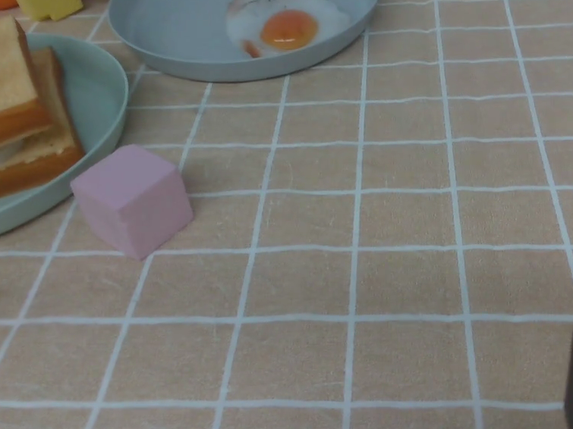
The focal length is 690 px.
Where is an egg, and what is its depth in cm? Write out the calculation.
Location: (281, 21)
Opposite edges: (227, 32), (335, 5)
Apparent size = √((335 - 227)² + (32 - 5)²) = 111 px
True size ≈ 7.5 cm
Distance = focal length · true size / apparent size = 690 · 7.5 / 111 = 46.6 cm
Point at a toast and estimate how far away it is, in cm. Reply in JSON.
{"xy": [11, 169], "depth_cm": 35.0}
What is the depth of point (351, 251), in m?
0.32
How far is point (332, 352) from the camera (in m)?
0.28
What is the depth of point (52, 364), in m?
0.28
